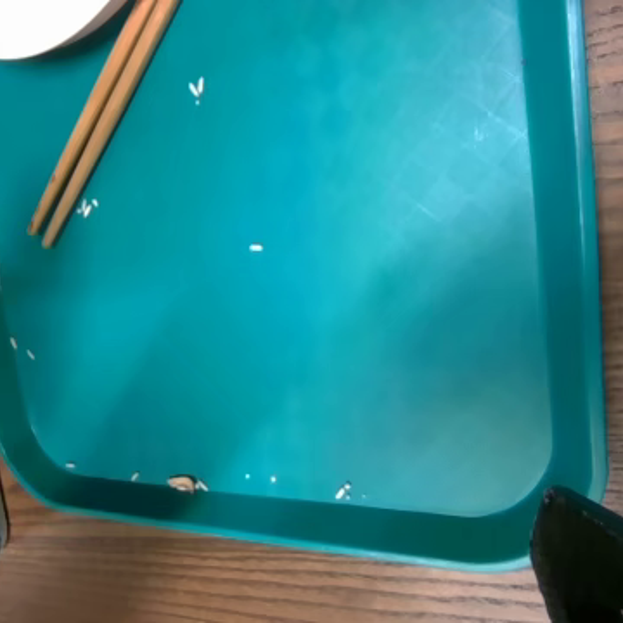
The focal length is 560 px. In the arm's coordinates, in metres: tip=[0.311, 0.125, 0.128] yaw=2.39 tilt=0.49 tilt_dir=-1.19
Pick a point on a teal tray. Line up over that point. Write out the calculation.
Teal tray: pixel (367, 355)
Where the gripper would land: (416, 330)
Gap right in the image ≈ -0.018 m
Gap up in the image ≈ -0.013 m
Image right, in the arm's axes = (cos(yaw), sin(yaw)) = (cos(2.39), sin(2.39)) = (-0.731, 0.683)
Image up, in the arm's axes = (-sin(yaw), cos(yaw)) = (-0.683, -0.731)
Move = gap right * image right + gap up * image up = -0.018 * (-0.731, 0.683) + (-0.013) * (-0.683, -0.731) = (0.022, -0.003) m
Target = tip + move = (0.311, 0.125) + (0.022, -0.003) = (0.333, 0.122) m
Length of the move = sqrt(0.022^2 + (-0.003)^2) = 0.022 m
Lined up before moving (within 0.02 m)? 0.022 >= 0.02, so no
